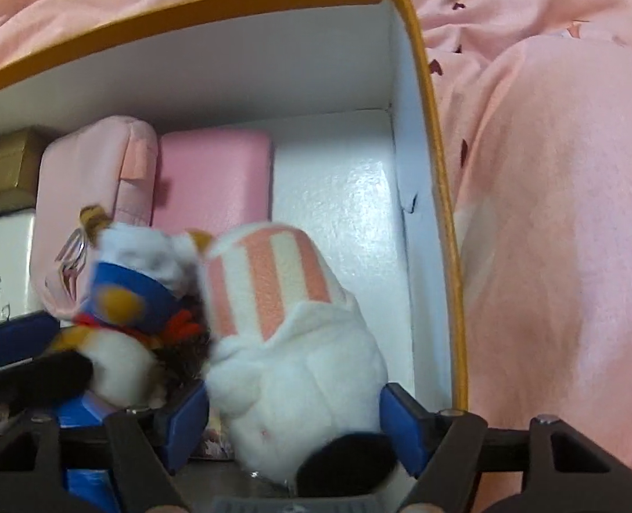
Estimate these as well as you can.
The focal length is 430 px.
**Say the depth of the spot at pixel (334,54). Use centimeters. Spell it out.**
Twenty-one centimetres

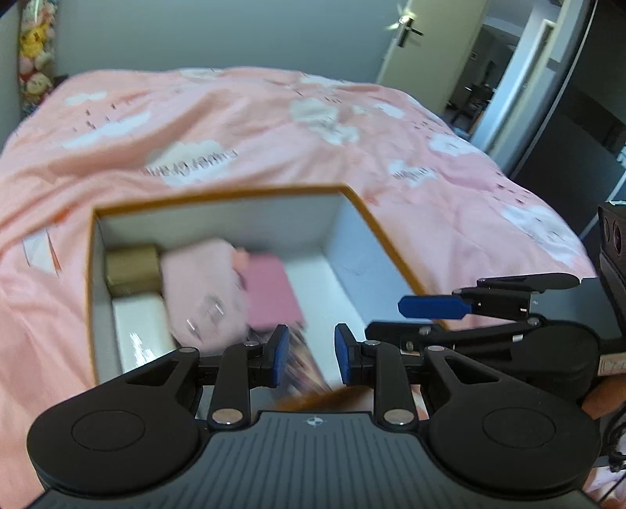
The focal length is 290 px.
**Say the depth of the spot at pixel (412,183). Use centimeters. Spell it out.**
Sixty-five centimetres

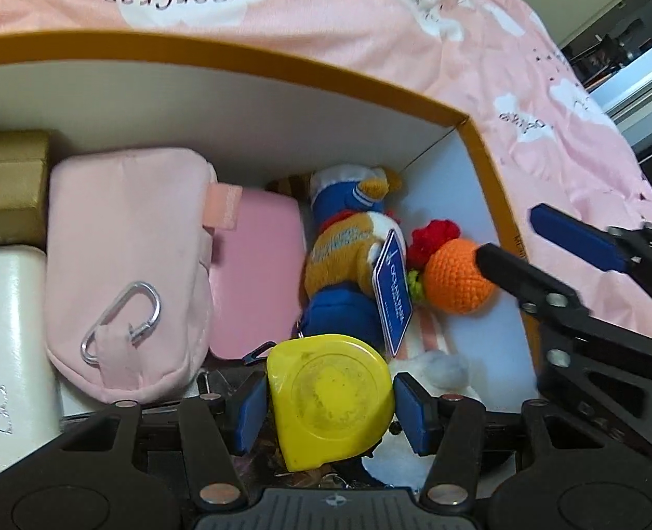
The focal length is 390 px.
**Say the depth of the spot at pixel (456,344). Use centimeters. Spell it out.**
Twenty-three centimetres

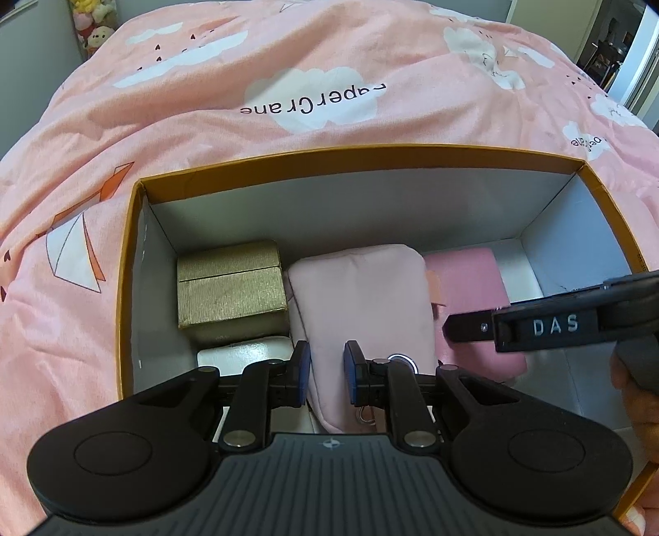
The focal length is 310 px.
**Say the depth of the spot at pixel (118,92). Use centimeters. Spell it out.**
Twenty-two centimetres

